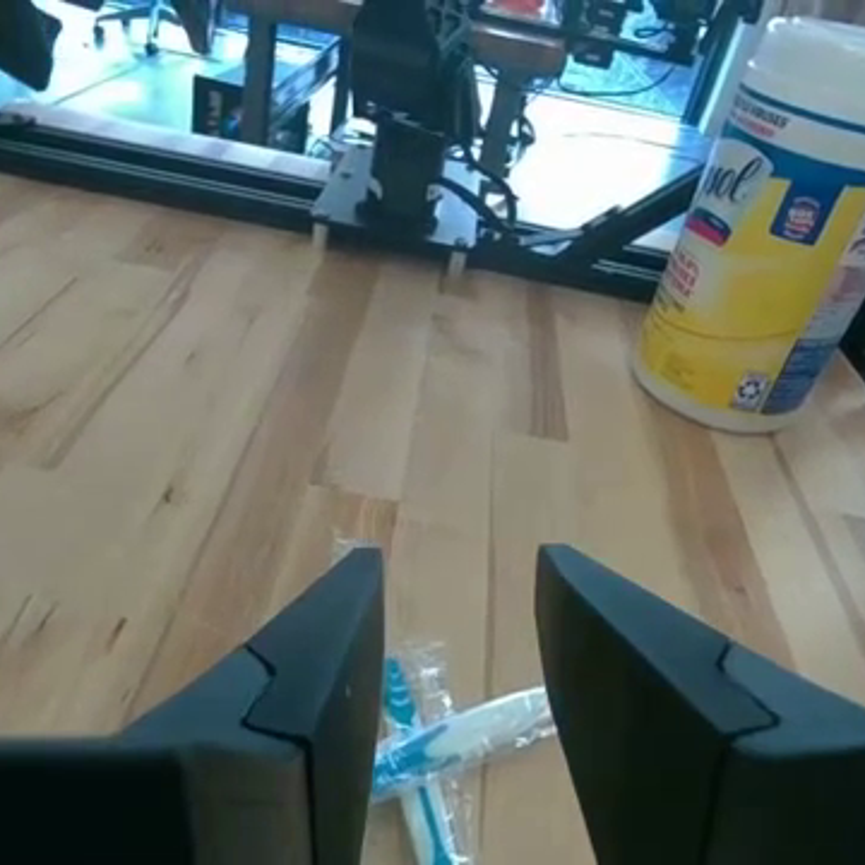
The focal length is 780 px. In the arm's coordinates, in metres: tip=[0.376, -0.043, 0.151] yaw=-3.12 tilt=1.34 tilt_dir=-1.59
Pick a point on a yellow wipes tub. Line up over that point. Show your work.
Yellow wipes tub: at (854, 97)
Where the gripper would land: below the picture
Gap right in the picture ≈ 0.197 m
Gap up in the picture ≈ 0.305 m
Picture right, in the arm's axes = (cos(yaw), sin(yaw)) = (cos(-3.12), sin(-3.12)) = (-1.000, -0.022)
Picture up, in the arm's axes = (-sin(yaw), cos(yaw)) = (0.022, -1.000)
Move = gap right × picture right + gap up × picture up = 0.197 × (-1.000, -0.022) + 0.305 × (0.022, -1.000) = (-0.190, -0.309) m
Goal = tip + move = (0.376, -0.043) + (-0.190, -0.309) = (0.186, -0.352) m
Length of the move = √((-0.190)² + (-0.309)²) = 0.363 m
Lined up before moving (within 0.02 m)? 0.363 ≥ 0.02, so no
